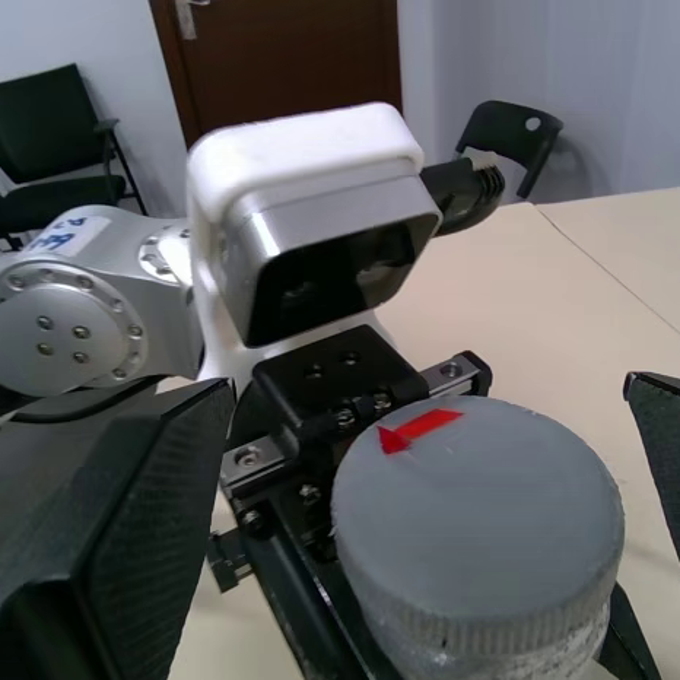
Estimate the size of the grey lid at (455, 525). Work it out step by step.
Physical size ≈ 4.2 cm
Opposite edges: (336, 525), (622, 525)
Size in the image = 622 − 336 = 286 px
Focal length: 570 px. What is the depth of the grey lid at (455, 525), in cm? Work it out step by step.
Depth = focal length × physical size ÷ size in the image = 570 × 4.2 ÷ 286 = 8.4 cm
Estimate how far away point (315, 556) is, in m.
0.124
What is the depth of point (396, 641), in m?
0.083
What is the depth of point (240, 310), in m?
0.126
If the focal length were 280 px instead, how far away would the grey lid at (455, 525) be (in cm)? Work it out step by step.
Depth = focal length × physical size ÷ size in the image = 280 × 4.2 ÷ 286 = 4.1 cm
